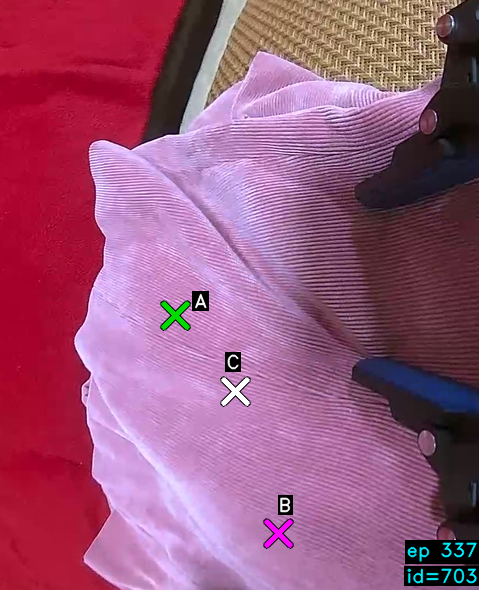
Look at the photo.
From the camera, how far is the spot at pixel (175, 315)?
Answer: 16.3 cm.
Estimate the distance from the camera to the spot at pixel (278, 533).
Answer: 11.7 cm.
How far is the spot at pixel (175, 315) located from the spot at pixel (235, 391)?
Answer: 4.8 cm.
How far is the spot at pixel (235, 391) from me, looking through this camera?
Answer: 14.3 cm.
